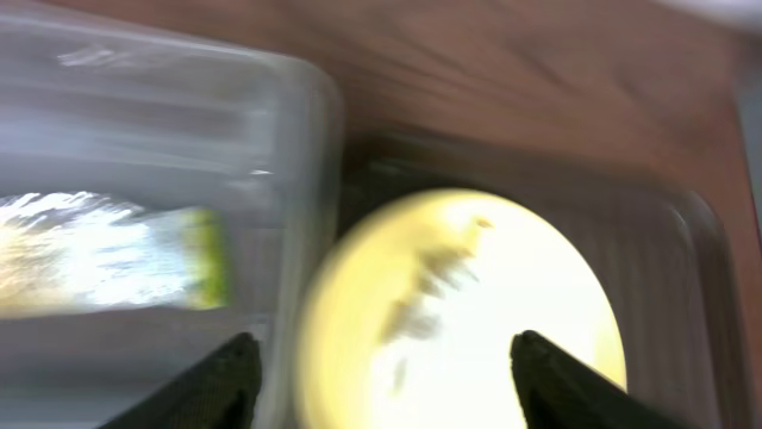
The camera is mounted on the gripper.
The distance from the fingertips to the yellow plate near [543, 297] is 171 millimetres.
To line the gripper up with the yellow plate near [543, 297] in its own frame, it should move 97 millimetres to the right and 76 millimetres down.
